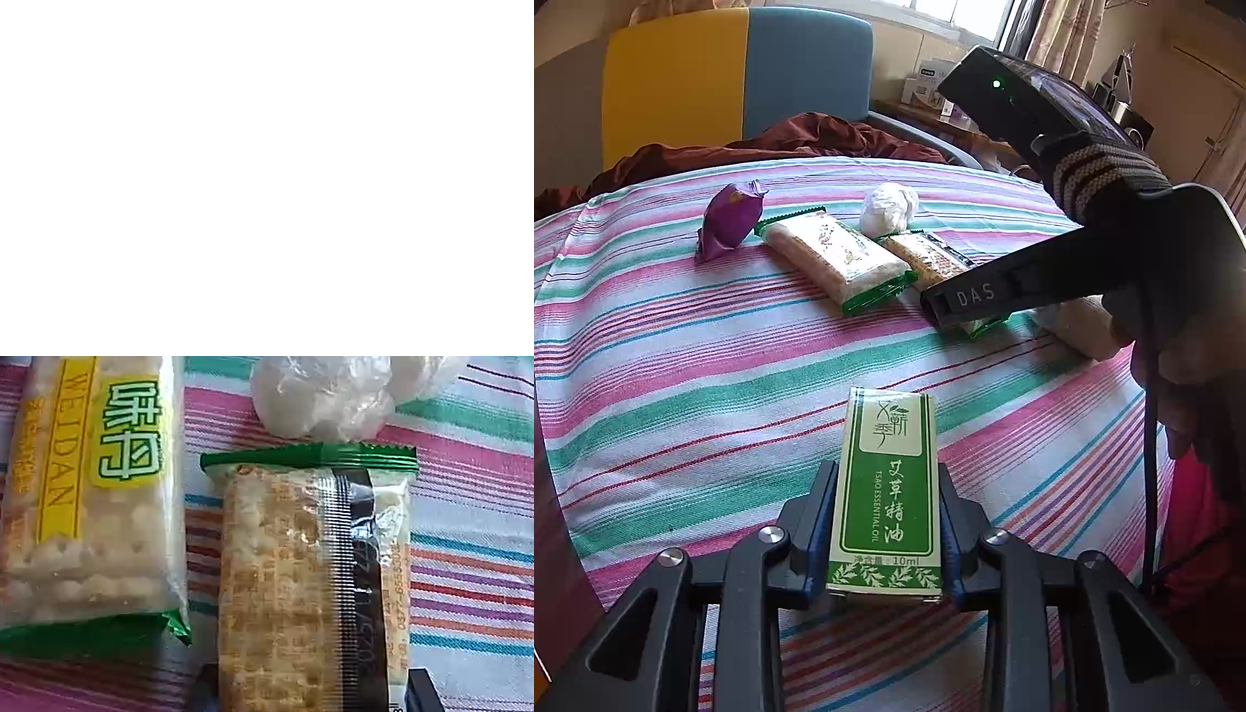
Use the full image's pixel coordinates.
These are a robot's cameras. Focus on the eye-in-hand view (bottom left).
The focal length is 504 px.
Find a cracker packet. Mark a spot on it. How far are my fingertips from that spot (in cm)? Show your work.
Where the fingertips would meet: pixel (314, 689), depth ≈ 12.9 cm
Cracker packet: pixel (313, 633), depth ≈ 10.9 cm
Ahead = object depth - fingertip depth = 10.9 - 12.9 = -2.0 cm
Right of the fingertips ≈ 0.0 cm
Down from the fingertips ≈ -1.9 cm
Straight-line distance = sqrt(ahead^2 + right^2 + down^2) = sqrt((-2.0)^2 + 0.0^2 + (-1.9)^2) = 2.8 cm
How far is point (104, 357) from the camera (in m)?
0.130
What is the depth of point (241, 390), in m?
0.155
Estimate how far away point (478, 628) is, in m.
0.138
